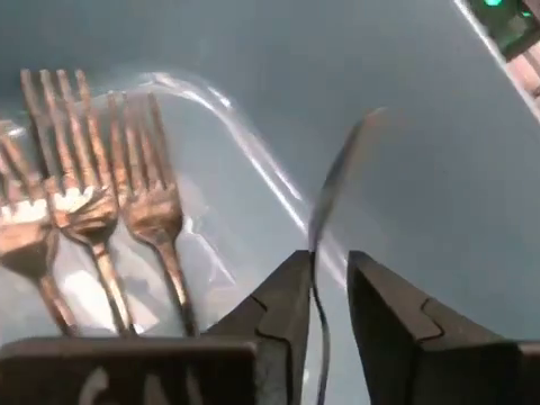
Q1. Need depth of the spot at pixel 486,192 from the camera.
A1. 135 mm.

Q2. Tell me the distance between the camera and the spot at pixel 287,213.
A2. 193 mm.

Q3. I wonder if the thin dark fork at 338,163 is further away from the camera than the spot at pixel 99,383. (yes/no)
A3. Yes.

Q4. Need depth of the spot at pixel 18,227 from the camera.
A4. 140 mm.

